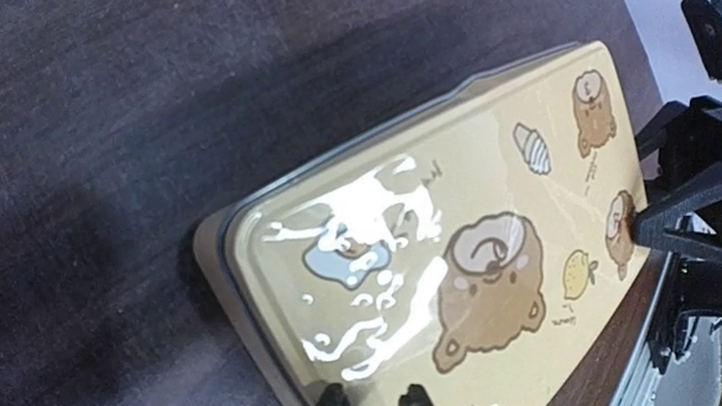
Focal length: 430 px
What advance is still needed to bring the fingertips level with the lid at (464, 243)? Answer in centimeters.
approx. 4.0 centimeters

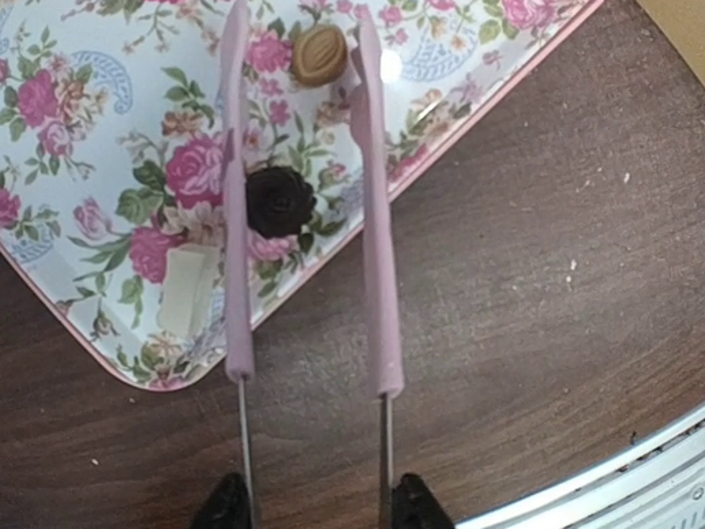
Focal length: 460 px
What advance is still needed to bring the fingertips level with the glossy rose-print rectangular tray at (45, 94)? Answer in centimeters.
approx. 12.4 centimeters

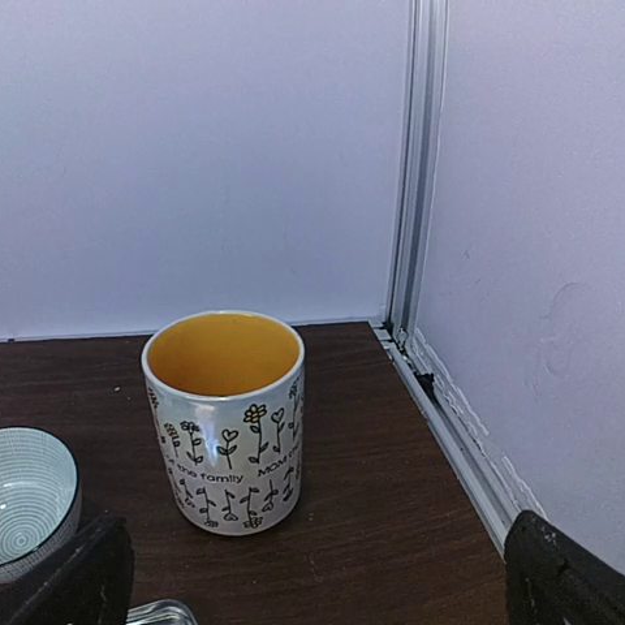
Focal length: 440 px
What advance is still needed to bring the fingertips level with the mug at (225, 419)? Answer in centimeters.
approx. 10.2 centimeters

